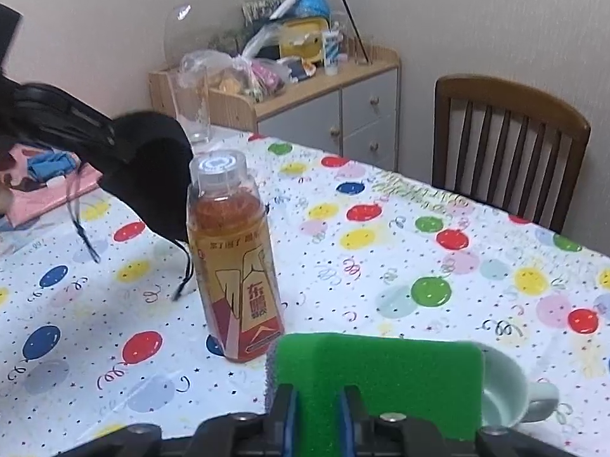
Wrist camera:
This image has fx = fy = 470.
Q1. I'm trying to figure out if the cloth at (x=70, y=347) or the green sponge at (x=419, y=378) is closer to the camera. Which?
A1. green sponge

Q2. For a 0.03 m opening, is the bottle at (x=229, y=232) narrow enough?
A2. nope

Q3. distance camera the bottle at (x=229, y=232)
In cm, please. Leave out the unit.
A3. 35.4

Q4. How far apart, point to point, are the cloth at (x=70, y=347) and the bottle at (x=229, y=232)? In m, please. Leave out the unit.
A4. 0.245

